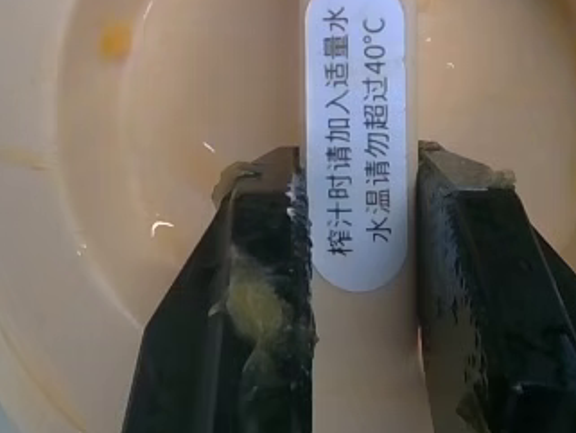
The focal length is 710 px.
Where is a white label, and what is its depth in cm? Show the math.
Position in the image: (356, 36)
Endpoints: (307, 133), (404, 132)
Apparent span = √((404 - 307)² + (133 - 132)²) = 97 px
Real span ≈ 1.3 cm
Depth = focal length × real span / apparent span = 710 × 1.3 / 97 = 9.5 cm
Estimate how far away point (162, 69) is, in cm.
12.1
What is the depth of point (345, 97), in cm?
9.4
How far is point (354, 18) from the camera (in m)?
0.10
